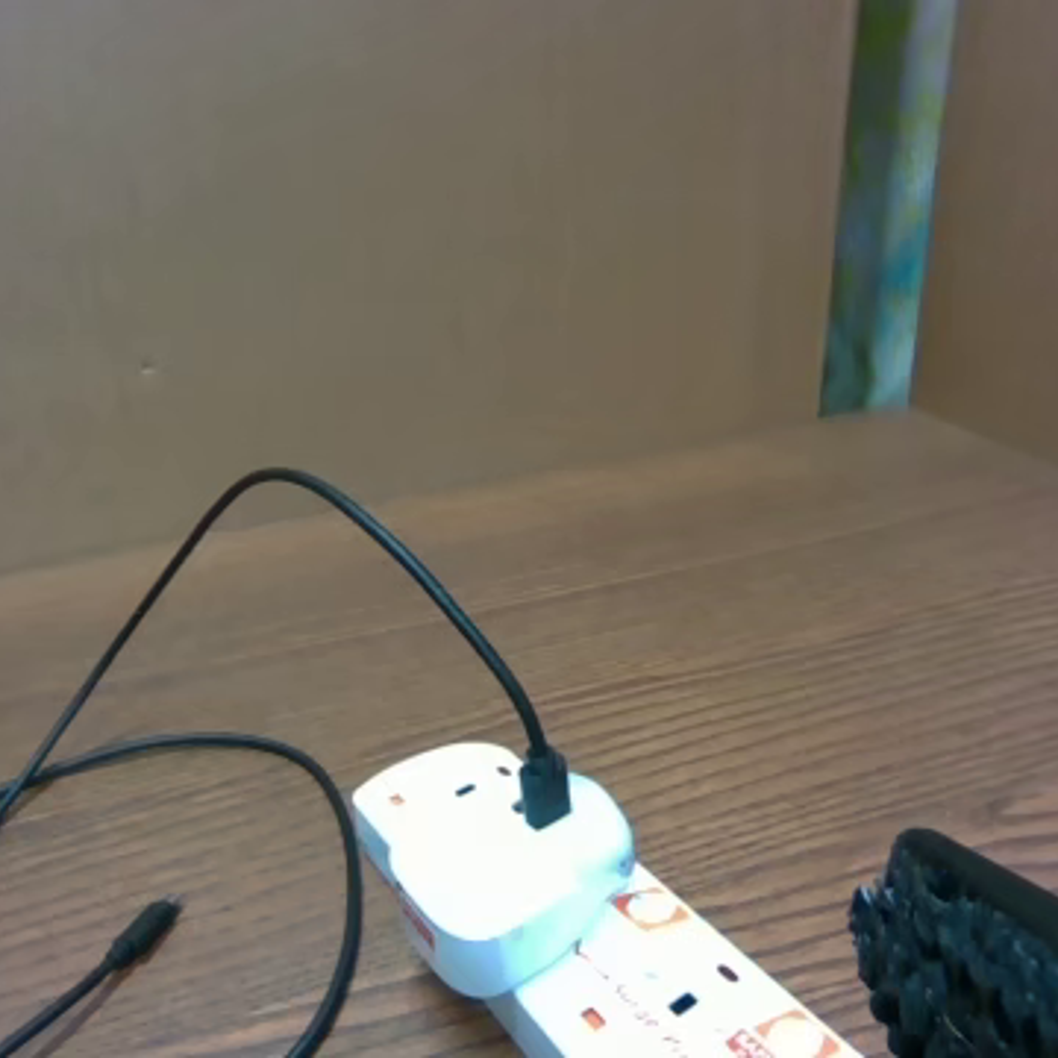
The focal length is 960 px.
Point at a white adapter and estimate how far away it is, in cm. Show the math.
Pixel: (504, 886)
Endpoints: (401, 904), (608, 797)
Span in pixels = sqrt((608 - 401)^2 + (904 - 797)^2) = 233 px
Physical span: about 6.7 cm
Depth = focal length * physical span / span in pixels = 960 * 6.7 / 233 = 27.6 cm
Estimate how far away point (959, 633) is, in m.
0.442
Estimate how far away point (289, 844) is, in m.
0.360
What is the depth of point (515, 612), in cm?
50.0
